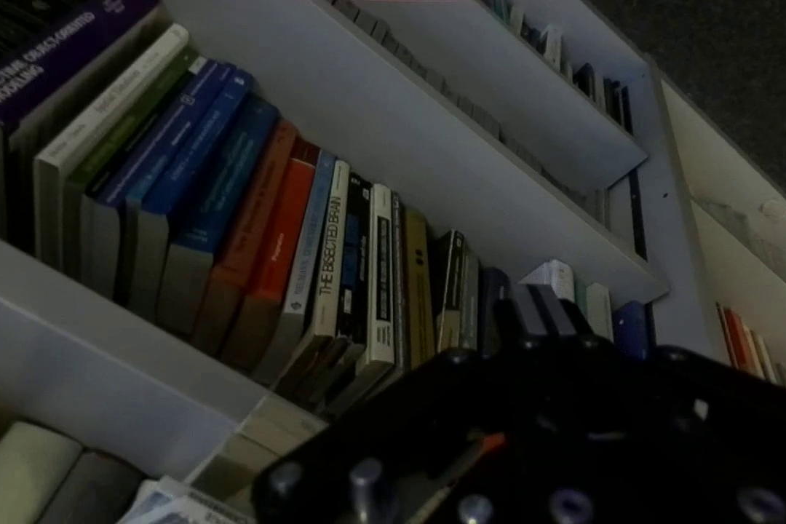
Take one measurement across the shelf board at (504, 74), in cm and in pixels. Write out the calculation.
Real span ≈ 12.4 cm
Edge pixels: (479, 104), (529, 46)
Span in pixels = √((529 − 479)² + (104 − 46)²) = 77 px
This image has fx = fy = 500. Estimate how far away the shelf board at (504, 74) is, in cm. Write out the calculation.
Distance = focal length × real span ÷ span in pixels = 500 × 12.4 ÷ 77 = 80.5 cm
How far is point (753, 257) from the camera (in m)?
0.942
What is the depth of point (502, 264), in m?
0.653
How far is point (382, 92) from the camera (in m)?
0.536
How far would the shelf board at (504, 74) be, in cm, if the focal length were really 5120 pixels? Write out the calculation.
Distance = focal length × real span ÷ span in pixels = 5120 × 12.4 ÷ 77 = 824.5 cm
